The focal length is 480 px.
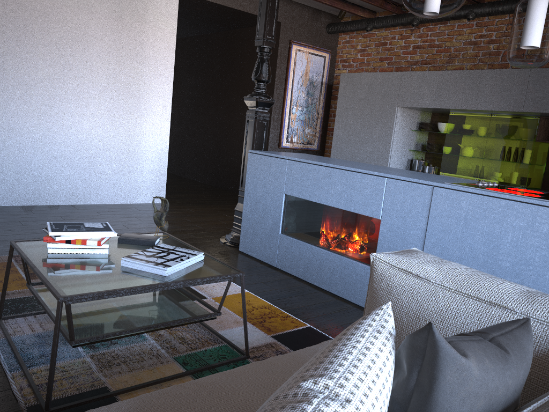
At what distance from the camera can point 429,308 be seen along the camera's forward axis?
1401 millimetres

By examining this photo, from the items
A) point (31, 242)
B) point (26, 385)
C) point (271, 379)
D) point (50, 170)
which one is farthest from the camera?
point (50, 170)

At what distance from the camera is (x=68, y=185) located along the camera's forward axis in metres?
5.01

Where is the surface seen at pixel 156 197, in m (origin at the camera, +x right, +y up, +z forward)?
(-0.61, 0.06, 2.44)

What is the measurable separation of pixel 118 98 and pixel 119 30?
0.70m

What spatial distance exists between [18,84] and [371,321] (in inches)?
188

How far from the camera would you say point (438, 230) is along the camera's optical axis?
8.20 ft

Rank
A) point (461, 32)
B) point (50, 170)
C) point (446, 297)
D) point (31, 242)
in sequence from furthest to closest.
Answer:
point (461, 32) > point (50, 170) > point (31, 242) > point (446, 297)

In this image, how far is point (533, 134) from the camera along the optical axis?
4.61m

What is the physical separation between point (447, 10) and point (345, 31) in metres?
4.19

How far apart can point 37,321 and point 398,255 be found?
5.66 feet

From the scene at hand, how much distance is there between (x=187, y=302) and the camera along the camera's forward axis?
221 centimetres

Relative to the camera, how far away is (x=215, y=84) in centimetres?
758

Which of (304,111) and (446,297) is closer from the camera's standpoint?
(446,297)

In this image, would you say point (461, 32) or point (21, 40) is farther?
point (461, 32)

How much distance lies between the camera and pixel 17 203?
187 inches

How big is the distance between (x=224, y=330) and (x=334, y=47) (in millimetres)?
5619

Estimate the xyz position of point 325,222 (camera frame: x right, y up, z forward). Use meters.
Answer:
(0.34, -0.09, 3.16)

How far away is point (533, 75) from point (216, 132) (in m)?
4.64

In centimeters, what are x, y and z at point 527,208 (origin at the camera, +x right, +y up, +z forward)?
(115, 0, 215)

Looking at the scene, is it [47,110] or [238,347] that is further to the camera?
[47,110]

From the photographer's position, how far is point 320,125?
7.07m

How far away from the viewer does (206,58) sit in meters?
7.79
